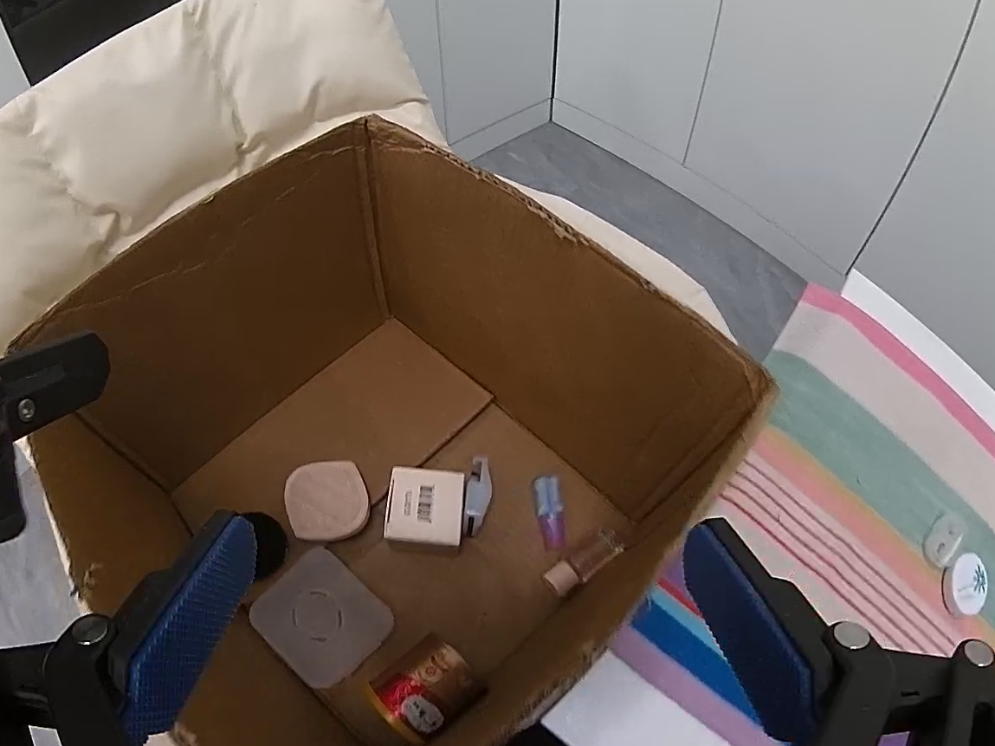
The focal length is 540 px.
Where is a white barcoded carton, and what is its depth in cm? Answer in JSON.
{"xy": [424, 505], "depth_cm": 35.3}
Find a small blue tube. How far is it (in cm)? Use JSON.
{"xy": [549, 509], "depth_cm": 39.4}
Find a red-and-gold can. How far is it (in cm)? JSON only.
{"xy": [427, 684], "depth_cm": 28.5}
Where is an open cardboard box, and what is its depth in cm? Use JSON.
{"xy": [507, 273], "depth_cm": 32.0}
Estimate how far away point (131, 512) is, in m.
0.273
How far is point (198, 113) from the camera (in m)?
0.388
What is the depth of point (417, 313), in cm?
44.9
